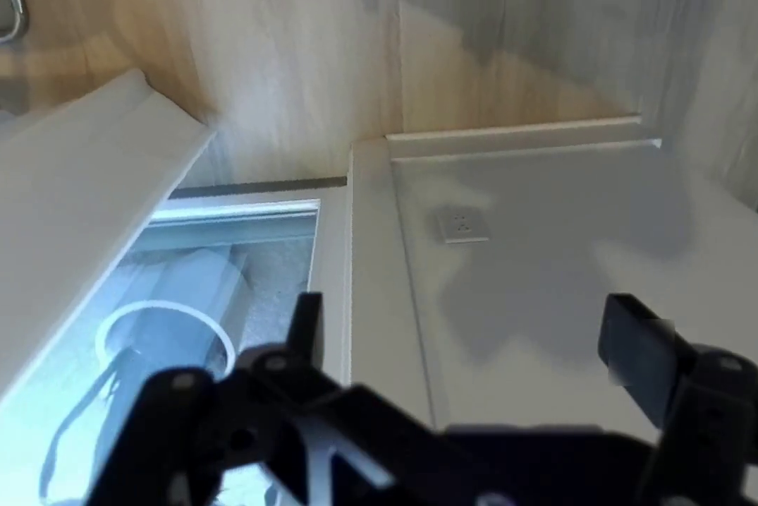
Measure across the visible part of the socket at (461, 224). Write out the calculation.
Physical size ≈ 8.0 cm
Endpoints: (437, 224), (486, 224)
Size in pixels = 486 − 437 = 49 px
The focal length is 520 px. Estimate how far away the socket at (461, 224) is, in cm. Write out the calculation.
Distance = focal length × physical size ÷ size in pixels = 520 × 8.0 ÷ 49 = 84.9 cm
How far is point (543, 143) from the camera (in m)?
1.156
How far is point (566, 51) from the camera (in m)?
1.138
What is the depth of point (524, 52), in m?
1.139
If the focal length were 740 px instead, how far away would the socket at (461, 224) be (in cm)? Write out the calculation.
Distance = focal length × physical size ÷ size in pixels = 740 × 8.0 ÷ 49 = 120.8 cm
